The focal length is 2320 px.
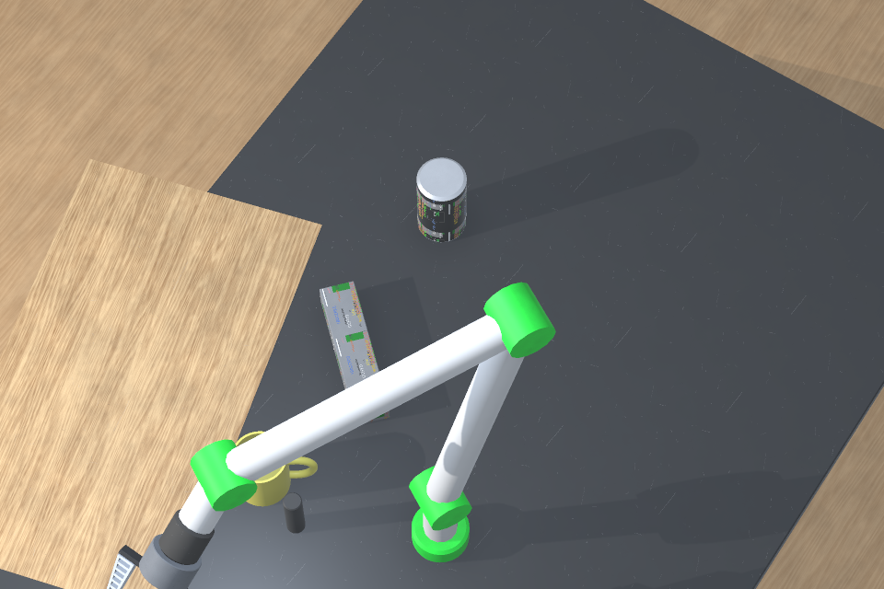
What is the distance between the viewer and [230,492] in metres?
2.580

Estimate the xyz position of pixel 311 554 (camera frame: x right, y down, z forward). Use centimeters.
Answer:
(-16.5, 32.9, 293.0)

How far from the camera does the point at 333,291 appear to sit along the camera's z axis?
3.059 meters

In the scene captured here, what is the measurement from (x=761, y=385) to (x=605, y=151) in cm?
40.5

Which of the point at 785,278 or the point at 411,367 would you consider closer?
the point at 411,367

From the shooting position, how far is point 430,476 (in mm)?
2805

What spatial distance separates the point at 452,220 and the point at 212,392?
15.41 inches

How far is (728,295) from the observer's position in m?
3.096

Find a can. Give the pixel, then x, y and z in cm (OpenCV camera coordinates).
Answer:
(441, 199), at (-0.1, -12.5, 302.6)

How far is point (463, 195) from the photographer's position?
3.049 meters

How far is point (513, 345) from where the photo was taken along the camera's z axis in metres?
2.459

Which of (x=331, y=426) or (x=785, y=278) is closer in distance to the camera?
(x=331, y=426)

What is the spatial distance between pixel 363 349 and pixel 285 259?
190 mm

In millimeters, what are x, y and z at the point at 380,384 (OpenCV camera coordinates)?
(-67, 98, 2522)

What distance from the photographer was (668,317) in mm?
3081

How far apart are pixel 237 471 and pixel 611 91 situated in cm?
94.1

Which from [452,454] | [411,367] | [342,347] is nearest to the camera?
[411,367]

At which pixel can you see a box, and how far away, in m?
(349,335), 3.030 m

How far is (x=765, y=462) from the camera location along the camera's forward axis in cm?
298.7
